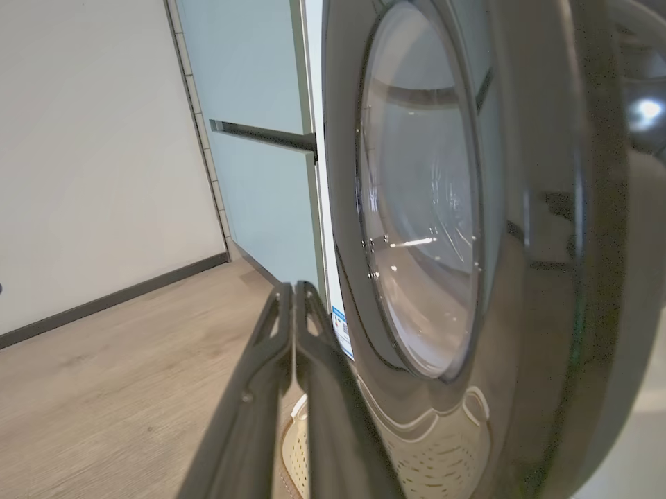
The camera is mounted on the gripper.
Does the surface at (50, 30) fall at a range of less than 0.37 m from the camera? No
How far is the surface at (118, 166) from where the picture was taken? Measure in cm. Approximately 101.3 cm.
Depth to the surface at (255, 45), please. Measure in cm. About 63.8 cm.
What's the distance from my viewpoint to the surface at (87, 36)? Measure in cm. That's 85.4 cm.
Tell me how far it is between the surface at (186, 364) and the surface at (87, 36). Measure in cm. Around 94.8 cm, point to point.
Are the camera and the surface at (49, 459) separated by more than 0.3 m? Yes
